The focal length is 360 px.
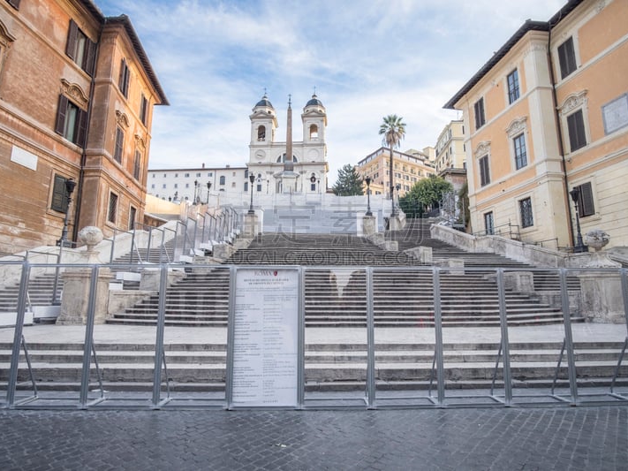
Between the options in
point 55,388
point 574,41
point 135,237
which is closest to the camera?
point 55,388

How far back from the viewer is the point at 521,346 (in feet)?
22.4

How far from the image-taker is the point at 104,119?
21623 millimetres

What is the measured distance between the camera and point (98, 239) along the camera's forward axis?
10386mm

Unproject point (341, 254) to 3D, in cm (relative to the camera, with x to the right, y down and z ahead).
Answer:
(128, 87, 1660)

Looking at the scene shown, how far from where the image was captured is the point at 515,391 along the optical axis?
17.7 ft

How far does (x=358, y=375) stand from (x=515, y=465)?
2.82 metres

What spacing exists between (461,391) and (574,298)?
771cm

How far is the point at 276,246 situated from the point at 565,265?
43.9 feet

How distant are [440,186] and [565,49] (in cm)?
2976

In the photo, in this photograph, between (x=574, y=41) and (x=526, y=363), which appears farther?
(x=574, y=41)

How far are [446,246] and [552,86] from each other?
1174 centimetres

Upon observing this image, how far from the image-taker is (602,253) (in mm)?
10779

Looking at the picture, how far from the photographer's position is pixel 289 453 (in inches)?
137

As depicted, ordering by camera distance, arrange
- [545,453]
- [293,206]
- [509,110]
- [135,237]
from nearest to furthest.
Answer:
[545,453] < [135,237] < [509,110] < [293,206]

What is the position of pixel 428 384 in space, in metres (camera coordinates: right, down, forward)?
(1.80, 2.34, 5.57)

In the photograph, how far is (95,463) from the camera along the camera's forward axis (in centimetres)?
326

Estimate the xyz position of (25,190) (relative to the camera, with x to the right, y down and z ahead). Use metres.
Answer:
(-13.36, -2.08, 16.92)

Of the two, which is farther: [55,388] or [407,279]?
[407,279]

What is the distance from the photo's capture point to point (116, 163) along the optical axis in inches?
899

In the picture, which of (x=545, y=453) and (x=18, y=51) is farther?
(x=18, y=51)

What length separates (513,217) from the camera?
23.1 metres

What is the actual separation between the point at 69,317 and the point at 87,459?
7743mm
